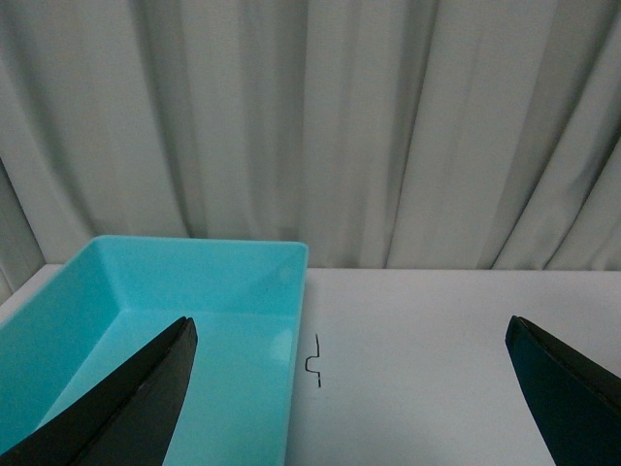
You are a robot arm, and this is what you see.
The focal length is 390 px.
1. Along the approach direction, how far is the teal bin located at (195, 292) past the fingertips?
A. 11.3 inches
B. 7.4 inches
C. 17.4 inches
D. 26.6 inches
A
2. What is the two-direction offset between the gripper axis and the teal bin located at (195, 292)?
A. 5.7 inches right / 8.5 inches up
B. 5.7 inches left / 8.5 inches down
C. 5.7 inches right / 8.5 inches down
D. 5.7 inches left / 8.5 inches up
B
